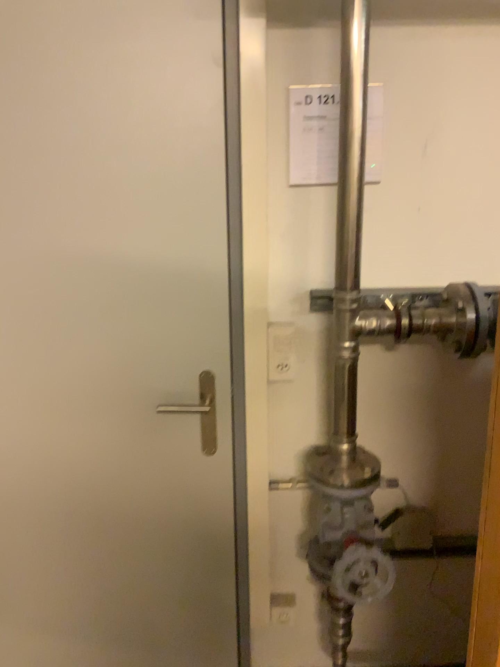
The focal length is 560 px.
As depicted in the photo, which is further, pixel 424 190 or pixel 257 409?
pixel 257 409

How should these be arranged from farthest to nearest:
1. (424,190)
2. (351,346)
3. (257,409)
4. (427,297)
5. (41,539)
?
(41,539), (257,409), (424,190), (427,297), (351,346)

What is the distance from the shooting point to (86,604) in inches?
62.2

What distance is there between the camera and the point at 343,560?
1217 mm

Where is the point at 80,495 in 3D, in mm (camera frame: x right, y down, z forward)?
(-451, 453, 1492)

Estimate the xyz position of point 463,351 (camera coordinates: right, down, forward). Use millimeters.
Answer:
(443, 53, 1146)

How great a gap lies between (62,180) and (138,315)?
359mm

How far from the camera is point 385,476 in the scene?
149 cm

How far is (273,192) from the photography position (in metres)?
1.32

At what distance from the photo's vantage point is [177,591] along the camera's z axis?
5.16 feet

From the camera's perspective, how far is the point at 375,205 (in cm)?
133

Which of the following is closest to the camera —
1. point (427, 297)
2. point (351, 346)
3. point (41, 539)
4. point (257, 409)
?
point (351, 346)

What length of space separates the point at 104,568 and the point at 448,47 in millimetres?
1578

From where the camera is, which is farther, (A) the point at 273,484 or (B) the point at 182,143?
(A) the point at 273,484

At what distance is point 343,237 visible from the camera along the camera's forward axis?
112cm

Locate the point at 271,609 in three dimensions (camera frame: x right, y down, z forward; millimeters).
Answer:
(64, 821, 1610)

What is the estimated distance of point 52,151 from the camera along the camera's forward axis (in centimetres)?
127

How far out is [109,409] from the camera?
4.69 ft

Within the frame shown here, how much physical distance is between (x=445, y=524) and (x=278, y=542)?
464mm

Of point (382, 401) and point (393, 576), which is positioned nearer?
point (382, 401)

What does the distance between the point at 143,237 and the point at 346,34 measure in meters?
0.62

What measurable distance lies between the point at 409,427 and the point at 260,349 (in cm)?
46

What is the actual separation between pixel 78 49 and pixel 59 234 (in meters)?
0.41
